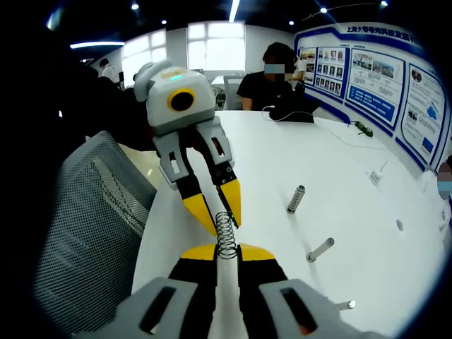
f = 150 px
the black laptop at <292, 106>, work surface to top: 111 mm
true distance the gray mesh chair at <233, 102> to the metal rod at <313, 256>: 1234 mm
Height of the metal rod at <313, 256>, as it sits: 56 mm
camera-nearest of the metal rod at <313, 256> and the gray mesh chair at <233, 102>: the metal rod
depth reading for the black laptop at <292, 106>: 551 mm
